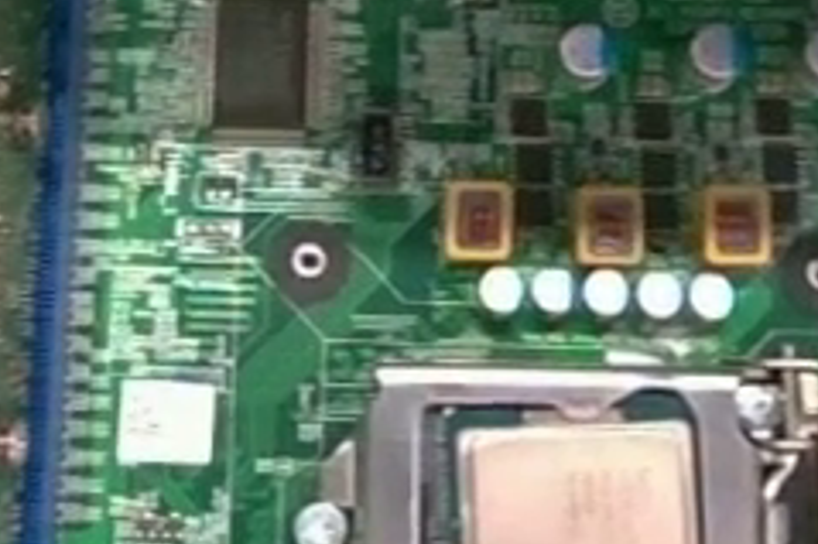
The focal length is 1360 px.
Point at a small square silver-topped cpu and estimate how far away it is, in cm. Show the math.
Pixel: (576, 511)
Opposite edges: (464, 538), (697, 532)
Apparent size = sqrt((697 - 464)^2 + (538 - 532)^2) = 233 px
Actual size: about 3.2 cm
Distance from the camera = focal length * actual size / apparent size = 1360 * 3.2 / 233 = 18.7 cm
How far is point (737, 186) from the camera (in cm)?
19.9
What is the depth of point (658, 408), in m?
0.193
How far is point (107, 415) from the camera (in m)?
0.194
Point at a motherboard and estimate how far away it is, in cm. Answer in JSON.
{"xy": [183, 299], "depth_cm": 19.6}
